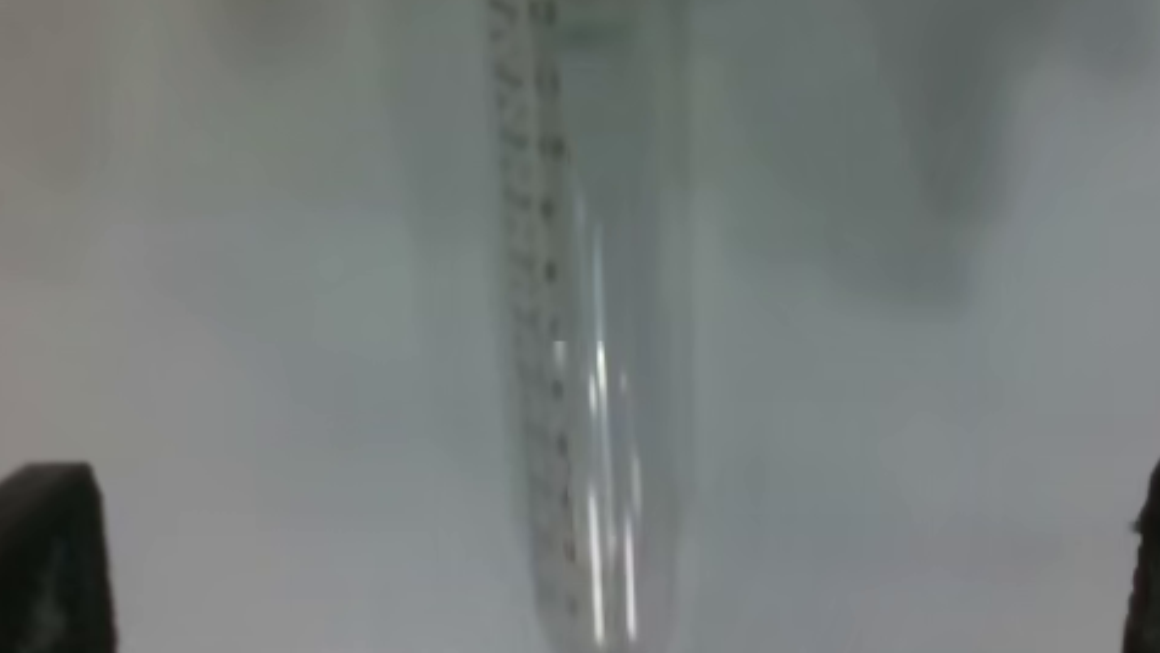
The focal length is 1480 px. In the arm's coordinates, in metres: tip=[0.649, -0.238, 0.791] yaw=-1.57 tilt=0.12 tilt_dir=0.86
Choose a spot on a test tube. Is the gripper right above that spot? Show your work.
Test tube: at (573, 235)
Spot straight below the gripper: (623, 303)
Offset right in the picture ≈ -0.006 m
Offset up in the picture ≈ 0.008 m
Picture right, in the arm's axes = (cos(yaw), sin(yaw)) = (cos(-1.57), sin(-1.57)) = (0.001, -1.000)
Picture up, in the arm's axes = (-sin(yaw), cos(yaw)) = (1.000, 0.001)
Move = offset right * picture right + offset up * picture up = -0.006 * (0.001, -1.000) + 0.008 * (1.000, 0.001) = (0.008, 0.006) m
Target = tip + move = (0.649, -0.238) + (0.008, 0.006) = (0.657, -0.232) m
Length of the move = sqrt(0.008^2 + 0.006^2) = 0.010 m
Lined up (within 0.02 m)? 0.010 < 0.02, so yes
